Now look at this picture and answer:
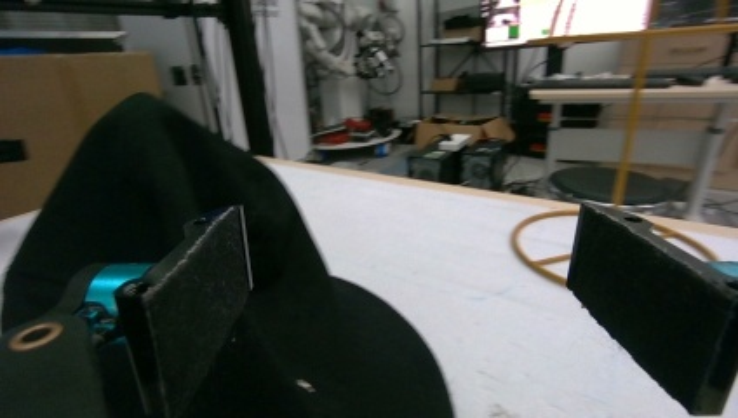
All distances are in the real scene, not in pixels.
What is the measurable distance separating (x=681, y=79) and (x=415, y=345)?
5.050 ft

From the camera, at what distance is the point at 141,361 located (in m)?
0.061

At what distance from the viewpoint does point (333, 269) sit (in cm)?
33.2

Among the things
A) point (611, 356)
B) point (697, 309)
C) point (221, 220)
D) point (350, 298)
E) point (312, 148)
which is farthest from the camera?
point (312, 148)

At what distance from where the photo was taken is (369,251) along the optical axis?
35.9cm

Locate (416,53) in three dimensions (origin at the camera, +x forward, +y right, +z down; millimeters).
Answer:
(3163, 399, -1298)

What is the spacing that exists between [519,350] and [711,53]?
2.428 meters

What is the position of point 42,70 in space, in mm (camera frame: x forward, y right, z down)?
(1613, -1403, -590)

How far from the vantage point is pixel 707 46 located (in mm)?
1855

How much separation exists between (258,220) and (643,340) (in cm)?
15.8

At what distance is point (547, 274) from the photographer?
0.985 ft

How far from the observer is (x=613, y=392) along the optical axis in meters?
0.199

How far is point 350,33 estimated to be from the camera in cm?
292.7

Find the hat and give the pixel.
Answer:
(145, 185)

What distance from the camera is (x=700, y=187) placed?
5.059 ft

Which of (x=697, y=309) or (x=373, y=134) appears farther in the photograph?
(x=373, y=134)

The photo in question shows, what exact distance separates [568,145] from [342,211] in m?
1.654

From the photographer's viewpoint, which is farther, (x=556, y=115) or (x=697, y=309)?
(x=556, y=115)
